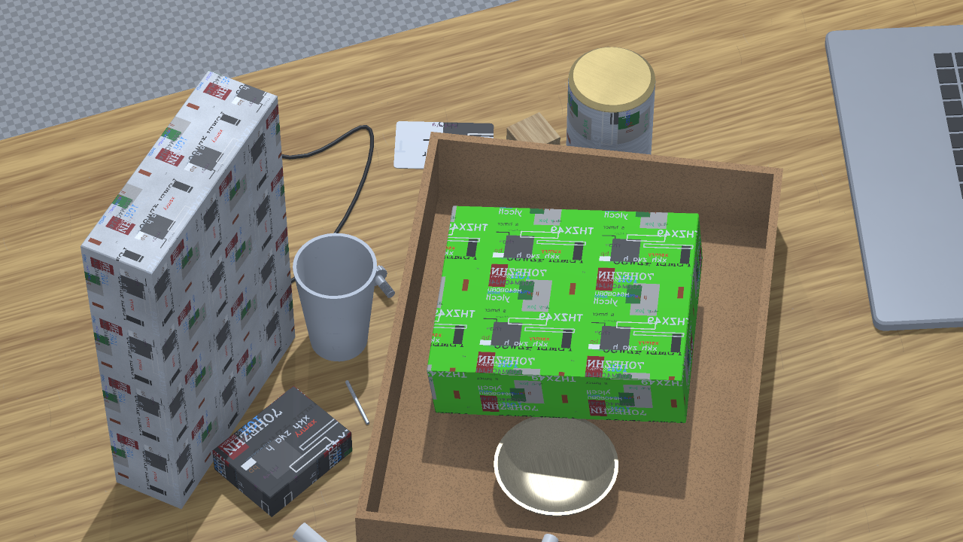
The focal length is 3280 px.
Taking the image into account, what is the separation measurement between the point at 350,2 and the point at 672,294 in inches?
52.47

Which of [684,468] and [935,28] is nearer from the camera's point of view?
[684,468]

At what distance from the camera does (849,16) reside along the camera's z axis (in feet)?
9.76

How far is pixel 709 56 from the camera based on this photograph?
2.94 meters

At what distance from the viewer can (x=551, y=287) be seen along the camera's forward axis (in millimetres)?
2661

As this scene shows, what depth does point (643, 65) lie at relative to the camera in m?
2.79

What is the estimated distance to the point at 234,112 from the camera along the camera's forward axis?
249.8 centimetres

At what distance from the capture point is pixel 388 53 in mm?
2947

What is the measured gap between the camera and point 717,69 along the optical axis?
9.628 feet

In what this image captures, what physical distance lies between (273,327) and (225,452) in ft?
0.38

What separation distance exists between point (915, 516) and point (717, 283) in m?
0.28

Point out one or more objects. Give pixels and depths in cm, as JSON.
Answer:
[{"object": "cup", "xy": [336, 293], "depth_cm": 273.7}]

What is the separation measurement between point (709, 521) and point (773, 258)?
9.10 inches

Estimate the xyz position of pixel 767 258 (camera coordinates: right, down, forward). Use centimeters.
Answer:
(23.6, -1.0, 270.3)

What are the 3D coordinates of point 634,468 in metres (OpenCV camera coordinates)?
(0.124, 0.160, 2.659)

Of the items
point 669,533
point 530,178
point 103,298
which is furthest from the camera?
point 530,178

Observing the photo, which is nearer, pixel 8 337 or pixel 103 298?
pixel 103 298

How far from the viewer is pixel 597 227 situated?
8.834 ft
